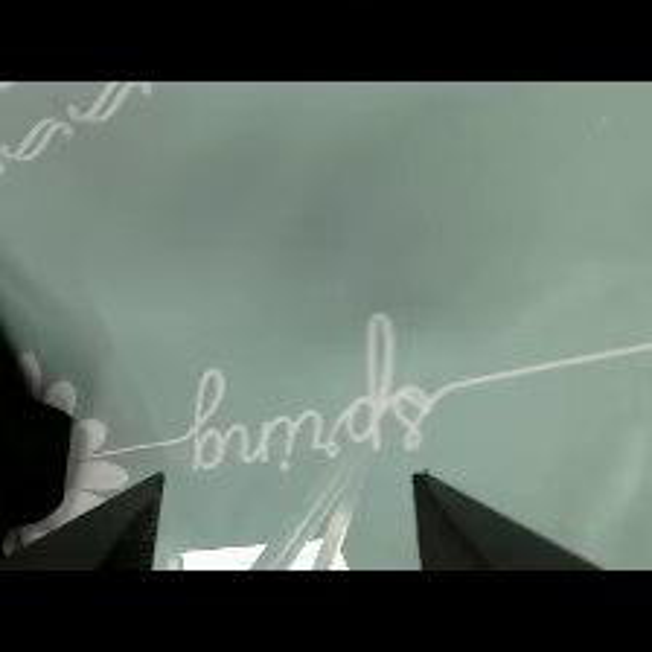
(1) Is the point at [243, 426] out past 10 centimetres from the camera? Yes or no?
Solution: yes
(2) Is the point at [417, 455] out past 9 centimetres from the camera? Yes or no?
Solution: yes
(3) Is the point at [179, 374] out past 60 centimetres from the camera? Yes or no?
Solution: no
